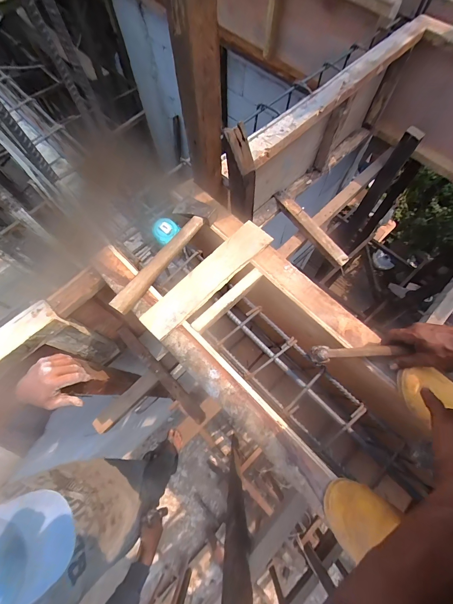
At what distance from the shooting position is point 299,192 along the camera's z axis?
3.798ft

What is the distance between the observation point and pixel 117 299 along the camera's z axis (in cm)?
56.5

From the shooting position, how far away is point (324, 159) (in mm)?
1135

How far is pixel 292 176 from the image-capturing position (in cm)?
112.8

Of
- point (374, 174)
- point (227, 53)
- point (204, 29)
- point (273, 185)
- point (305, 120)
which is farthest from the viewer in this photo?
point (227, 53)

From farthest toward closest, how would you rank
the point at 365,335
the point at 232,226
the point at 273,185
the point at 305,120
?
1. the point at 273,185
2. the point at 305,120
3. the point at 232,226
4. the point at 365,335

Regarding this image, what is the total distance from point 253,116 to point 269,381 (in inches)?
32.93

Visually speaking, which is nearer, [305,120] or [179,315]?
[179,315]

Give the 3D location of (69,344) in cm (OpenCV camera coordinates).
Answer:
(-40.5, 10.9, 69.3)

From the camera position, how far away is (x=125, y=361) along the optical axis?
1.149 meters

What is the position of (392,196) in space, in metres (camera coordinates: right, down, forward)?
(1.147, -0.728, 1.859)

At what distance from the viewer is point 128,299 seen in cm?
56.3

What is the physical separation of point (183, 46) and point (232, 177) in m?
0.242

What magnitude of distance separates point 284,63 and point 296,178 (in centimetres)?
72.8

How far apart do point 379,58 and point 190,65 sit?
793 millimetres

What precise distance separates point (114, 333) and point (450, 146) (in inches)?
59.39

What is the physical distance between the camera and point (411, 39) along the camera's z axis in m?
0.904

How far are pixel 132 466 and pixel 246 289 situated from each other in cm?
89.4

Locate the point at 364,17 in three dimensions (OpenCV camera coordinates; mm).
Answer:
(600, -1237, 1171)

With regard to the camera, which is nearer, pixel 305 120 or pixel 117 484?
pixel 305 120

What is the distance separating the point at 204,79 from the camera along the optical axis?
0.480 meters

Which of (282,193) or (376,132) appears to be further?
(376,132)

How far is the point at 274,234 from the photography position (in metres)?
1.143
